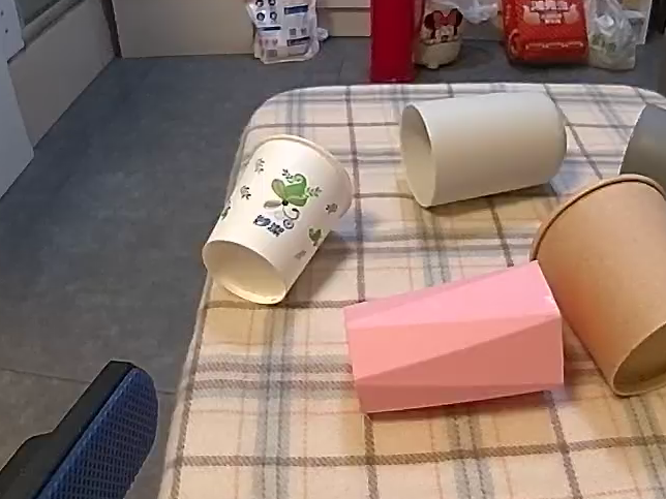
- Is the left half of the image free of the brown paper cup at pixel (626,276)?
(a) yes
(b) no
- a
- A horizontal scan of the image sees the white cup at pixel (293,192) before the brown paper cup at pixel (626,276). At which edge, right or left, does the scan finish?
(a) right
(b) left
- a
